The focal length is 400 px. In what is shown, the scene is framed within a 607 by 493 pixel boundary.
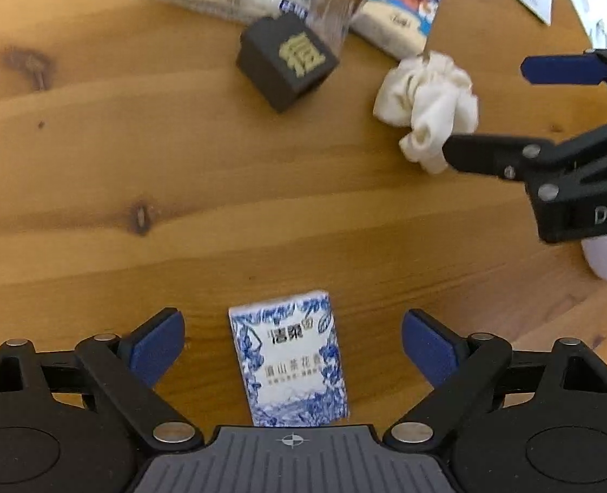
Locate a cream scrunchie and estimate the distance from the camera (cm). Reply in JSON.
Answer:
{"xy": [428, 102], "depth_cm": 19.7}

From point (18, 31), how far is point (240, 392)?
0.236 m

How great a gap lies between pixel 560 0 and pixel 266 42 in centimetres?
40.3

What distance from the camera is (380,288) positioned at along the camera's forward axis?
222 mm

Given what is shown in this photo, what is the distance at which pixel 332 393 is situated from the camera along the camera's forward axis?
0.614 feet

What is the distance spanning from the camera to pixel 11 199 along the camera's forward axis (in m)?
0.162

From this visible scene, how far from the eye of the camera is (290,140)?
0.211 metres

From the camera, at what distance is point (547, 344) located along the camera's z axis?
26.7 centimetres

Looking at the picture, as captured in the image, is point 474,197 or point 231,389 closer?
point 231,389

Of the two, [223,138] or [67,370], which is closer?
[67,370]

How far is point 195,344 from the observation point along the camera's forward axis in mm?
187

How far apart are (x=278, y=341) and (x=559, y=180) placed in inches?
5.20

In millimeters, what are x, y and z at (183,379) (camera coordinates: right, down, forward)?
(-58, 65, 184)

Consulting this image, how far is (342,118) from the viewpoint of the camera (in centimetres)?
22.3

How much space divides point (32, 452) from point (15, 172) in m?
0.167

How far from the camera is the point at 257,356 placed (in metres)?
0.174

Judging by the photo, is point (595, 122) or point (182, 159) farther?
point (595, 122)

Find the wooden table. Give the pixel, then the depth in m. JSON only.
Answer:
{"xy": [24, 166], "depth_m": 0.165}

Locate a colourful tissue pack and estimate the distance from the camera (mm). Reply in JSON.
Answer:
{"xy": [397, 8], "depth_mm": 216}

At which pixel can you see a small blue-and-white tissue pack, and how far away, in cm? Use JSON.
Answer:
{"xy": [289, 363], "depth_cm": 18.0}

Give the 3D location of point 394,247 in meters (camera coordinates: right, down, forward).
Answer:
(0.051, 0.001, 0.227)

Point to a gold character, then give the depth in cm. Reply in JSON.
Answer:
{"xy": [291, 59], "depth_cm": 18.0}
